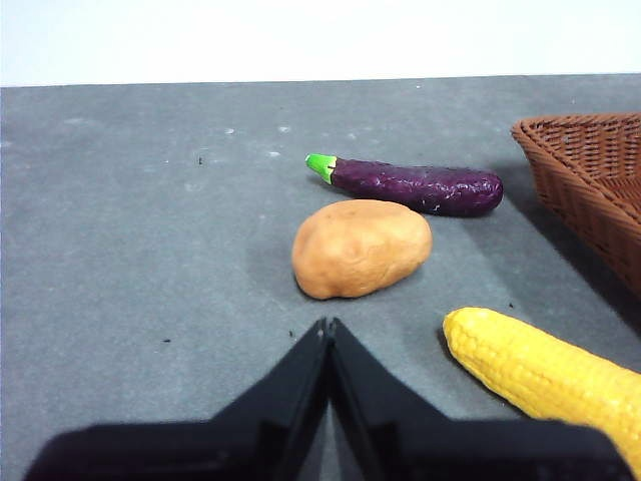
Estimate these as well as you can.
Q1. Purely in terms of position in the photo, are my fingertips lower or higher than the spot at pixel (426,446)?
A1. higher

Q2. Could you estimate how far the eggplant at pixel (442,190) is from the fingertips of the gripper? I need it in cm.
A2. 27.1

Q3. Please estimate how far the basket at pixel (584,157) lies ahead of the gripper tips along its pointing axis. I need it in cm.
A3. 31.4

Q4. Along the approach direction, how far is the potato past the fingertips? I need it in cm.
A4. 13.9

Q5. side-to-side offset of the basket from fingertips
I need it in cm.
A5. right by 24.0

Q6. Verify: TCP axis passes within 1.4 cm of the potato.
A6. no

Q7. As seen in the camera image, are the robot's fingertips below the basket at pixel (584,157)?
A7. yes

